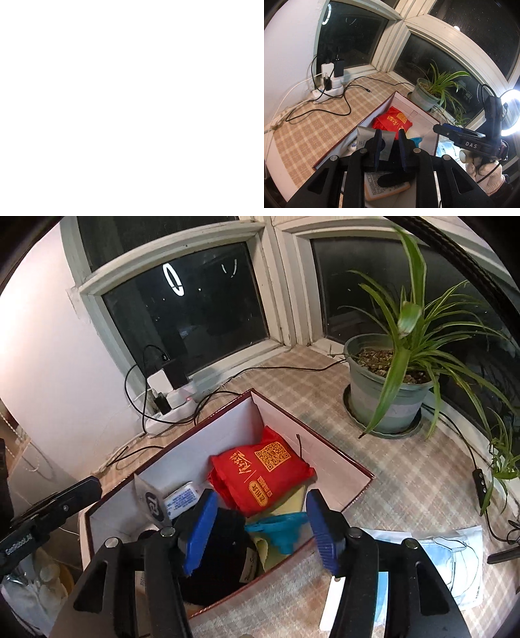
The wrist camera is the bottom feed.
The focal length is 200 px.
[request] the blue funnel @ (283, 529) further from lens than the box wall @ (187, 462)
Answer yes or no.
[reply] No
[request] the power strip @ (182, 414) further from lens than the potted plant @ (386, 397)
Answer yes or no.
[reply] Yes
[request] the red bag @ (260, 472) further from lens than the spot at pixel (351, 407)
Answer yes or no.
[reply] No
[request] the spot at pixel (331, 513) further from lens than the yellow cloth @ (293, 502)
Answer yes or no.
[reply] No
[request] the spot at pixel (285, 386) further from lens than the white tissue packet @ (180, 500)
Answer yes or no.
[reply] Yes
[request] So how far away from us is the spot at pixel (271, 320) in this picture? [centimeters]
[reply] 46.8 cm
